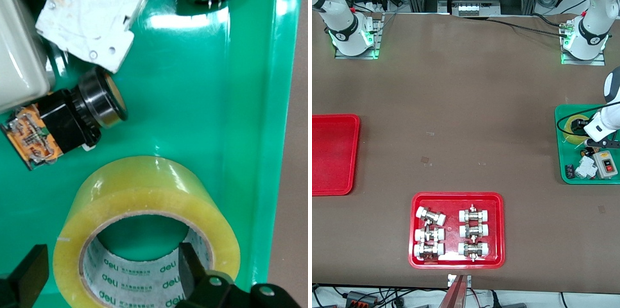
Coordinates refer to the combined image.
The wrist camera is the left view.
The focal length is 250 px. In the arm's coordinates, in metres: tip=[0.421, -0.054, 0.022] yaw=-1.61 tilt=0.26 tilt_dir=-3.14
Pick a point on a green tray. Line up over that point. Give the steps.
Green tray: at (256, 129)
Where the gripper would land: (115, 223)
Error right in the image: about 0.088 m
Error up in the image: about 0.078 m
Image right, in the arm's axes = (cos(yaw), sin(yaw)) = (cos(-1.61), sin(-1.61)) = (-0.039, -0.999)
Image up, in the arm's axes = (-sin(yaw), cos(yaw)) = (0.999, -0.039)
Move = error right * image right + error up * image up = 0.088 * (-0.039, -0.999) + 0.078 * (0.999, -0.039) = (0.074, -0.091) m
Target = tip + move = (0.421, -0.054) + (0.074, -0.091) = (0.495, -0.145) m
Distance to move = sqrt(0.074^2 + (-0.091)^2) = 0.117 m
Already lined up (within 0.02 m)? 0.117 >= 0.02, so no
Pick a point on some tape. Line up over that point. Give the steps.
Tape: at (148, 187)
Where the gripper would land: (115, 223)
Error right in the image: about 0.022 m
Error up in the image: about 0.054 m
Image right, in the arm's axes = (cos(yaw), sin(yaw)) = (cos(-1.61), sin(-1.61)) = (-0.039, -0.999)
Image up, in the arm's axes = (-sin(yaw), cos(yaw)) = (0.999, -0.039)
Move = error right * image right + error up * image up = 0.022 * (-0.039, -0.999) + 0.054 * (0.999, -0.039) = (0.053, -0.024) m
Target = tip + move = (0.421, -0.054) + (0.053, -0.024) = (0.474, -0.078) m
Distance to move = sqrt(0.053^2 + (-0.024)^2) = 0.058 m
Already lined up (within 0.02 m)? 0.058 >= 0.02, so no
